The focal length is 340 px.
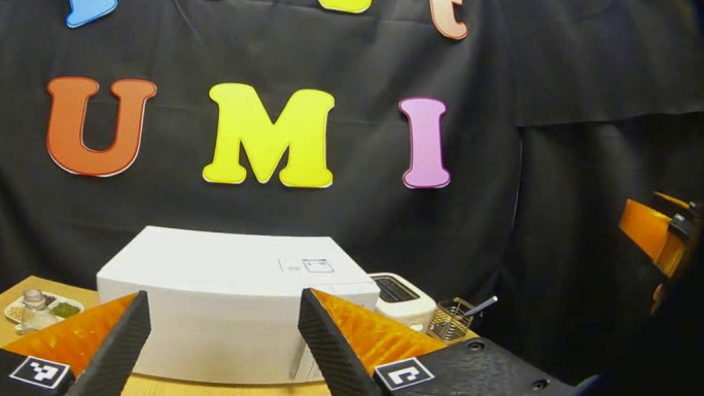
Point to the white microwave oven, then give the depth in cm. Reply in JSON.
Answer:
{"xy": [226, 299], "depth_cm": 37.8}

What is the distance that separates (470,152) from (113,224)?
104.7 cm

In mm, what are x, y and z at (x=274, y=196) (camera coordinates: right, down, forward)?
(-195, -2, 814)

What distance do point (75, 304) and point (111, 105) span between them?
0.573 meters

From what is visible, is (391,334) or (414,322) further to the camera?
(414,322)

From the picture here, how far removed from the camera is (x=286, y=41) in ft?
2.606

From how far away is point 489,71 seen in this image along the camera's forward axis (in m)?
1.004

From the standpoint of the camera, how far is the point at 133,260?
391 mm

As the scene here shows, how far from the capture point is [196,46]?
2.296ft

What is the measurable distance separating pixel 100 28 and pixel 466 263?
138.2 cm

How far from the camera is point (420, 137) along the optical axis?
923 mm

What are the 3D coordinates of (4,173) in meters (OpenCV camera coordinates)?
(-0.837, -0.029, 0.471)

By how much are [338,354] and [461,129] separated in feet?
3.266

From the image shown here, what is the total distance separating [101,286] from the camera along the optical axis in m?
0.316

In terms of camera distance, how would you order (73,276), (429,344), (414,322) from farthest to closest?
(73,276) > (414,322) > (429,344)

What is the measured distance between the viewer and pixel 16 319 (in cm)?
35.3

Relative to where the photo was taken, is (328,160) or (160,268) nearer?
(160,268)

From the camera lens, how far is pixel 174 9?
654mm
